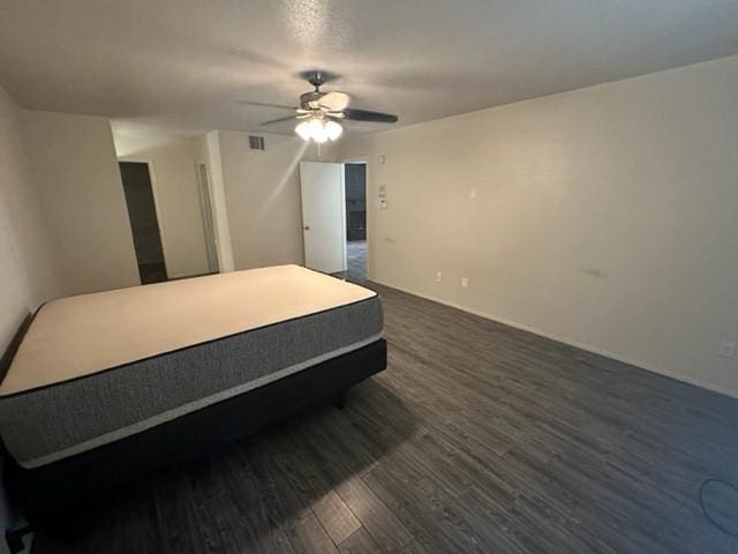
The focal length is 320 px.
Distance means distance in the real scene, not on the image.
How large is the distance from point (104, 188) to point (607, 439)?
17.8ft

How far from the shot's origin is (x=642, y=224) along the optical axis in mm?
2680

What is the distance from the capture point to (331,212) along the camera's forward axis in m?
5.86

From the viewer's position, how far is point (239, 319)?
75.7 inches

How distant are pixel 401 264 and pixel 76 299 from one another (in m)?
3.86

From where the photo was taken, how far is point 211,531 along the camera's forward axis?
148 cm

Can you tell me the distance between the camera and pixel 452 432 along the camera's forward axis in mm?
2104

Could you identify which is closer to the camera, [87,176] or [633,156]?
[633,156]

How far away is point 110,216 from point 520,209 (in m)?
4.83

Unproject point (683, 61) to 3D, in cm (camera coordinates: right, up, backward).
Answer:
(223, 152, -225)

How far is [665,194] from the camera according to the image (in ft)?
8.34

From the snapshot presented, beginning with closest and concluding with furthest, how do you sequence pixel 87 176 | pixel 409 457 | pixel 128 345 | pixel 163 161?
pixel 128 345 < pixel 409 457 < pixel 87 176 < pixel 163 161

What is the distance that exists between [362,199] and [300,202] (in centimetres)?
495

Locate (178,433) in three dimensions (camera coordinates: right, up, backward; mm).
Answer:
(-934, -765, -1554)

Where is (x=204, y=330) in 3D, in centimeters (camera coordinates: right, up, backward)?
(-91, -30, -177)

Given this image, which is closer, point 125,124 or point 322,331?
point 322,331

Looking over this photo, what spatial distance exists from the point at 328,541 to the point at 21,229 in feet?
10.6

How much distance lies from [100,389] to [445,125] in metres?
4.16

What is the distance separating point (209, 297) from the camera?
241cm

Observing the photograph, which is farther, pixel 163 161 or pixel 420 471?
pixel 163 161

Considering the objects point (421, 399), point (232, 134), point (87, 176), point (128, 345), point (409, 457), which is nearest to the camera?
point (128, 345)

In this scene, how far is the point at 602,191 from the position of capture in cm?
286

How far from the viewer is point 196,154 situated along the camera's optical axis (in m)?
5.59
